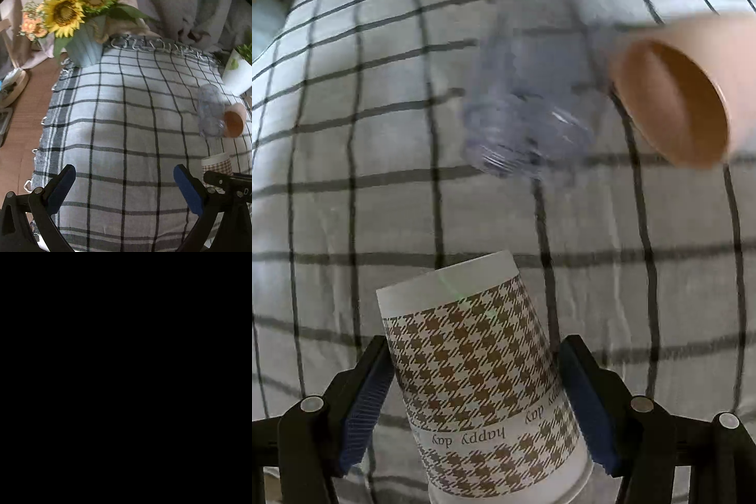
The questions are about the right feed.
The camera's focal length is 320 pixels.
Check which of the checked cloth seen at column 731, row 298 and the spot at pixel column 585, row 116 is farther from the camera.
the checked cloth seen at column 731, row 298
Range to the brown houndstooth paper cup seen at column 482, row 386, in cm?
about 9 centimeters
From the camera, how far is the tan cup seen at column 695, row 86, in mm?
about 128 millimeters
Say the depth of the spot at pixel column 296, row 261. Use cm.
about 20 centimeters
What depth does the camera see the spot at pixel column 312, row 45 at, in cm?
about 22 centimeters
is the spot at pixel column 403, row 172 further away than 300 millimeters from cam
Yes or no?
no
